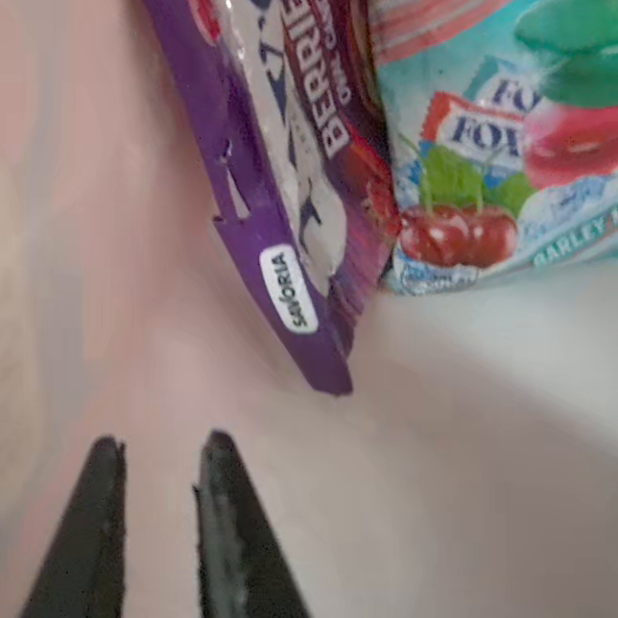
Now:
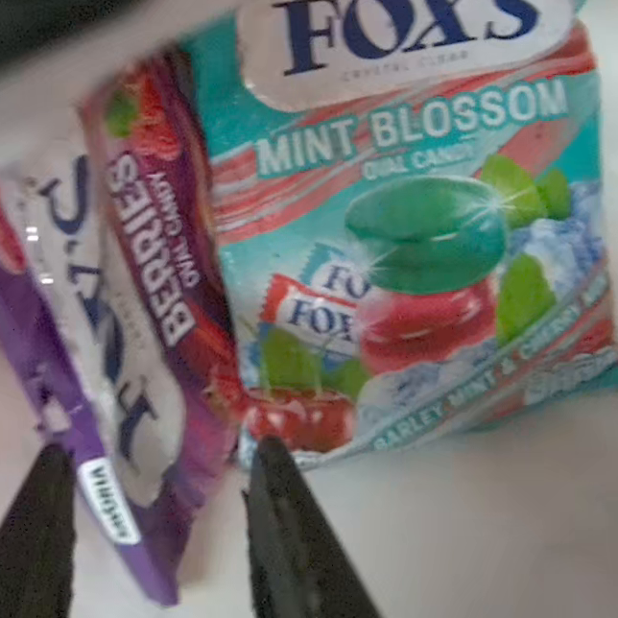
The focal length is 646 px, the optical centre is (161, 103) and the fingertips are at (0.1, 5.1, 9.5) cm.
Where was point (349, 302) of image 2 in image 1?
[517, 115]
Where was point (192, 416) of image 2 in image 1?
[352, 226]
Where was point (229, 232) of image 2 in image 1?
[390, 50]
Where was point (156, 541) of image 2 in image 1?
[331, 331]
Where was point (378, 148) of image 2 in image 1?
out of view
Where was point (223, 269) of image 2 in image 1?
[378, 88]
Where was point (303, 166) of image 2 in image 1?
out of view
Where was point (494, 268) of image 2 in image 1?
out of view
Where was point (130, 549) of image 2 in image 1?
[305, 339]
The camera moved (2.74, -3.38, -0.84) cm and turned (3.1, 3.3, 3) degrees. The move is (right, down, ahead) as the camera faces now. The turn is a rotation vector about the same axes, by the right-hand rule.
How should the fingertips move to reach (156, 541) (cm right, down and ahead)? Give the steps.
In image 1: (331, 331)
Lens distortion: small, but non-square pixels can throw off triangulation
Estimated depth ≈ 14.1 cm
Right of the camera ≈ -0.1 cm
Down from the camera ≈ 8.9 cm
From the fingertips = (right, down, depth) - fingertips = (-0.1, 8.9, 14.1) - (0.1, 5.1, 9.5) = (-0.2, 3.8, 4.6) cm
Would the fingertips close on that exact spot? no
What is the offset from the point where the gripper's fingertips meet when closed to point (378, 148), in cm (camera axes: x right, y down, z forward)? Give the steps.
In image 1: out of view, so can't triangulate
Estimated depth ≈ 15.0 cm
Right of the camera = (x - centre x) × depth / focal length = (378 - 161) × 15.0 / 646 = 5.0 cm
Down from the camera = (y - centre y) × depth / focal length = (148 - 103) × 15.0 / 646 = 1.0 cm
From the fingertips = (right, down, depth) - fingertips = (5.0, 1.0, 15.0) - (0.1, 5.1, 9.5) = (4.9, -4.1, 5.5) cm
Would the fingertips close on that exact spot? no
